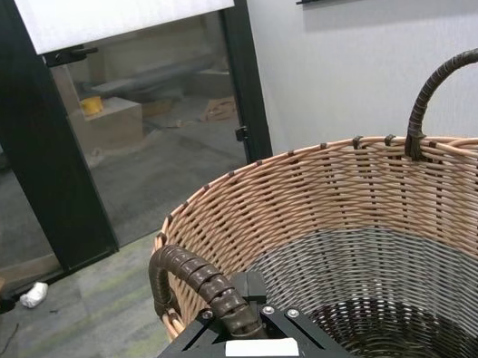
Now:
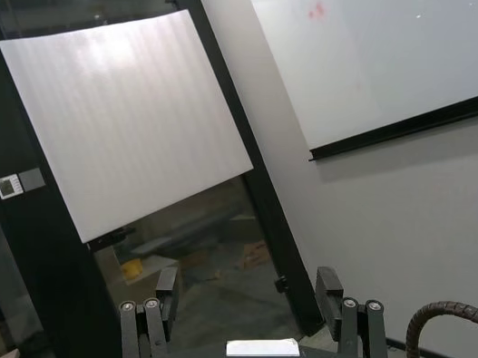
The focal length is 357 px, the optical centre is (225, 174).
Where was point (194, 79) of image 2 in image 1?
out of view
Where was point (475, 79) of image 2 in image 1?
out of view
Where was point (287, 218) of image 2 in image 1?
[260, 69]
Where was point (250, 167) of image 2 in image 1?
[231, 3]
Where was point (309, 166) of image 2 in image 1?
[295, 10]
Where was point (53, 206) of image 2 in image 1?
[0, 3]
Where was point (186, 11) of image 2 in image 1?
out of view
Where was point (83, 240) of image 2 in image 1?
[38, 51]
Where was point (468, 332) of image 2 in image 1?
hidden
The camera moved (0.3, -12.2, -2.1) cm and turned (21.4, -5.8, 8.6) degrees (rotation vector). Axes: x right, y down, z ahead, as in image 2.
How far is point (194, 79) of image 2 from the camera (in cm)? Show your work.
Match in image 1: out of view, so can't triangulate
Estimated depth ≈ 191.3 cm
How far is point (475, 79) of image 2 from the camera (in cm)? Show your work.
Match in image 1: out of view, so can't triangulate
Estimated depth ≈ 102.1 cm
